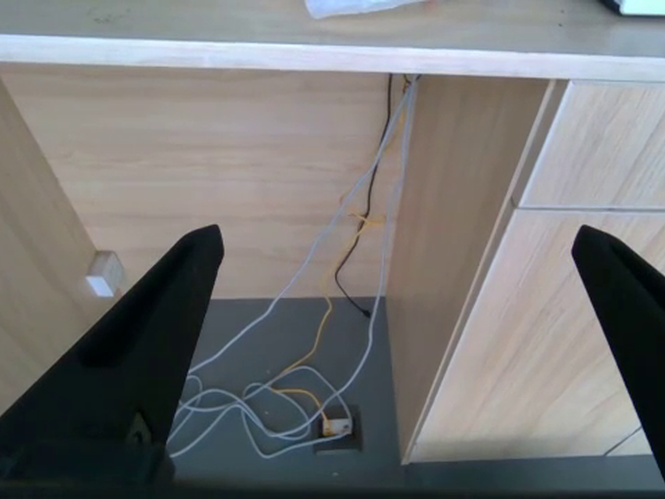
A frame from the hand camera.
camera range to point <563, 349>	0.62 m
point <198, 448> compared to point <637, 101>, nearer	point <637, 101>
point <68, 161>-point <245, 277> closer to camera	point <68, 161>
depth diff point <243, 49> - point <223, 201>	-0.80 m
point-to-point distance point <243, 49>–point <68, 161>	0.89 m
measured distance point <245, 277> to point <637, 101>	1.10 m
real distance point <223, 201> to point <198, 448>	0.60 m
